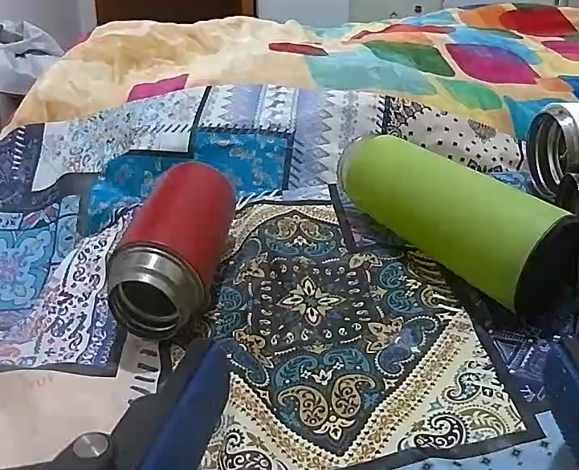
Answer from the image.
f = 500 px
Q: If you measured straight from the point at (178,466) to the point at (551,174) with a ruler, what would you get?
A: They're about 35.9 centimetres apart.
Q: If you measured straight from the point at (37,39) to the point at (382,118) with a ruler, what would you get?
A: They're about 151.9 centimetres apart.
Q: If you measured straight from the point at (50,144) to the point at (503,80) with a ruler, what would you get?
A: They're about 72.4 centimetres apart.
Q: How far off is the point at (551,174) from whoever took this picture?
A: Approximately 34.8 centimetres.
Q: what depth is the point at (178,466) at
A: The camera is 8.5 centimetres from the point at (178,466).
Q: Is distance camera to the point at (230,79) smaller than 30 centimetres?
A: no
